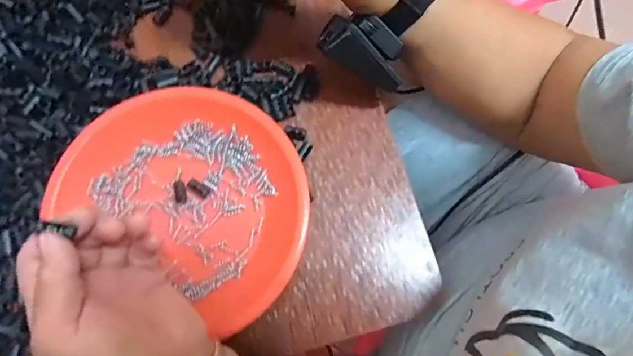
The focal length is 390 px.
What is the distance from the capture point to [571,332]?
18.1 cm

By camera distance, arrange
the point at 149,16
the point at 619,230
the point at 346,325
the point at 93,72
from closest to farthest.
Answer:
the point at 619,230 < the point at 346,325 < the point at 93,72 < the point at 149,16

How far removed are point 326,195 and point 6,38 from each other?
295 mm

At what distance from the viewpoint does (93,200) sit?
31.0 centimetres

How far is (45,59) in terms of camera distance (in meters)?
0.33

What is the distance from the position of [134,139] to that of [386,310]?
0.24 m

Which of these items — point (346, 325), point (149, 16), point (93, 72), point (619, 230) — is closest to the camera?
point (619, 230)

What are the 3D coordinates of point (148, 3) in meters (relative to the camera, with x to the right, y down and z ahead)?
(-0.155, -0.161, 0.363)

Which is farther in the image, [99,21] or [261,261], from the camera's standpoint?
[99,21]

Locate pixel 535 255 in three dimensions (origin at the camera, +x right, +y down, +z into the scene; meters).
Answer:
(0.124, 0.044, 0.224)

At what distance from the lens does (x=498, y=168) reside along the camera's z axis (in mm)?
374

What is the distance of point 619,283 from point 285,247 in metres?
0.20

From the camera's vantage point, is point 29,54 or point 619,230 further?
point 29,54

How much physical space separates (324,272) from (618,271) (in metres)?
0.19

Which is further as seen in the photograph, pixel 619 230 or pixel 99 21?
pixel 99 21

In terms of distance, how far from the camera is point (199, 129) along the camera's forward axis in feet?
1.08

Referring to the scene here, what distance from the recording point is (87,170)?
0.31 meters

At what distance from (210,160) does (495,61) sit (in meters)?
0.24

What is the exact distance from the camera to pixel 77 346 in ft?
0.62

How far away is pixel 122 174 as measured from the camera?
12.72 inches

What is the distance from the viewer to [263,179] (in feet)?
1.05

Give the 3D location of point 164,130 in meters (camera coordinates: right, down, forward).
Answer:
(-0.127, -0.039, 0.330)

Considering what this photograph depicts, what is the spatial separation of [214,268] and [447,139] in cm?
23.9
